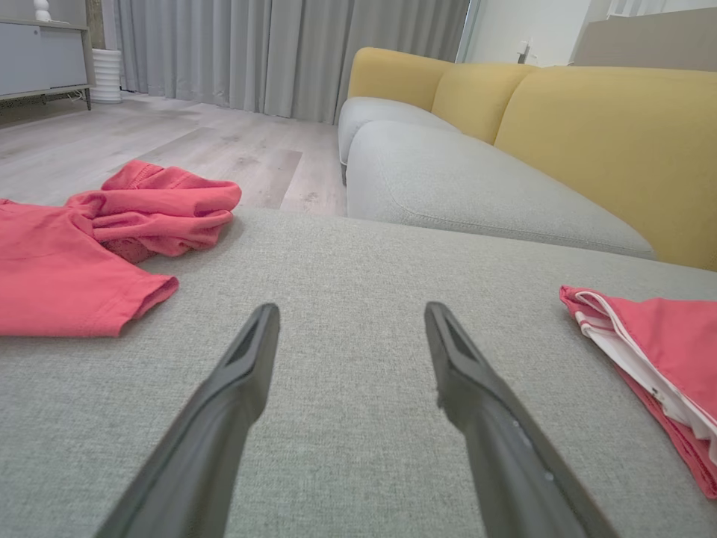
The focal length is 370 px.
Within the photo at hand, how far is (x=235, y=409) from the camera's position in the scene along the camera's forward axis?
0.07 metres

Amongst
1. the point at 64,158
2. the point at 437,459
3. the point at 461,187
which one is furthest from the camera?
the point at 64,158

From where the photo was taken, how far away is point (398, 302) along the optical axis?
27.9 centimetres

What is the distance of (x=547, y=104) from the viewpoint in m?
1.28

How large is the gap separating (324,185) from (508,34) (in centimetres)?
168.4

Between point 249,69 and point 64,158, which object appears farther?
point 249,69

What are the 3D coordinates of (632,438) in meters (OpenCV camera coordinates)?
(0.157, 0.097, 0.202)

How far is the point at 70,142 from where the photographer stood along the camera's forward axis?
5.742 ft

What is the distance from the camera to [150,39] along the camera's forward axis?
3.15m

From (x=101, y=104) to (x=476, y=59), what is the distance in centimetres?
285.0

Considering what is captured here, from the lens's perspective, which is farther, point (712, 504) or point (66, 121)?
point (66, 121)

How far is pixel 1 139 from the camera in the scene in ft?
5.34

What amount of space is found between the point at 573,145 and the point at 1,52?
8.235 feet

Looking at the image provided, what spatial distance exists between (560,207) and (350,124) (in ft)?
4.54

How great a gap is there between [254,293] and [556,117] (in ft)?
4.27

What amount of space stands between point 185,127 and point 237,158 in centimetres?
77.2

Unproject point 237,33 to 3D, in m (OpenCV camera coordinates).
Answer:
(-1.043, -2.040, 3.169)

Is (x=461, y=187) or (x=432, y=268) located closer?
(x=432, y=268)

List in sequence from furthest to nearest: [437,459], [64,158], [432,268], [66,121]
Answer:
[66,121], [64,158], [432,268], [437,459]

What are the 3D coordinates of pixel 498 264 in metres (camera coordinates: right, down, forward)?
(0.141, -0.004, 0.371)

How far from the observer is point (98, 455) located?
0.488 ft

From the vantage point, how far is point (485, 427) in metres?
0.07

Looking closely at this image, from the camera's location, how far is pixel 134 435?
15.9 cm
